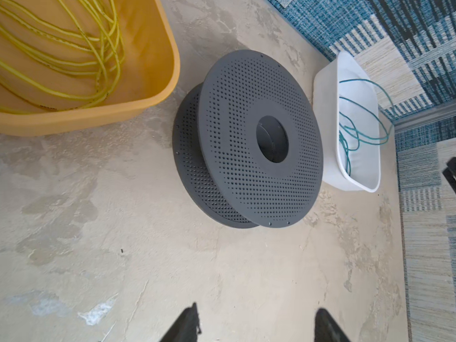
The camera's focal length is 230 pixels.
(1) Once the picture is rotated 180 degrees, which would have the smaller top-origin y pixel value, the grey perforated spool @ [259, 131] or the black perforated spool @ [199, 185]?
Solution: the black perforated spool
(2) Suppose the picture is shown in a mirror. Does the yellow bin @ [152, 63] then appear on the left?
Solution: no
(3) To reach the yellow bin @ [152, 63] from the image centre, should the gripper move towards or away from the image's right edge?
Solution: away from
